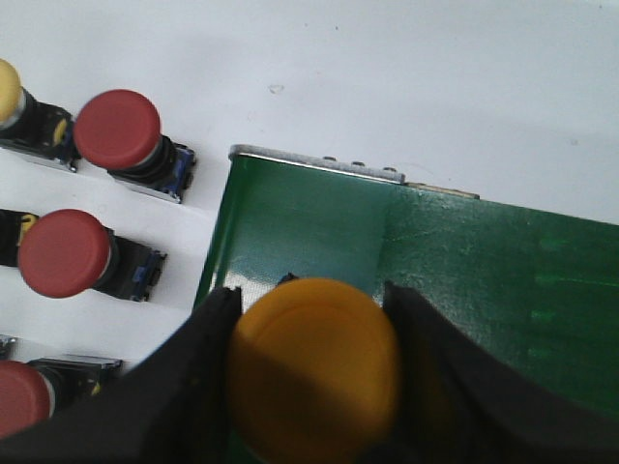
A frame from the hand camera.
Operator: Imagine someone sliding the yellow button near x=312, y=384 over to the red button near x=117, y=130. Right or left, in the image?
Robot: left
Operator: The yellow button near x=312, y=384 is staying where it is; to get the red button near x=117, y=130 there, must it go farther from the camera or closer to it?
Robot: closer
Operator: For grasp planning: is the width of the red button near x=117, y=130 more than 8 centimetres? Write 1 for yes and 0 for no.
Robot: 0
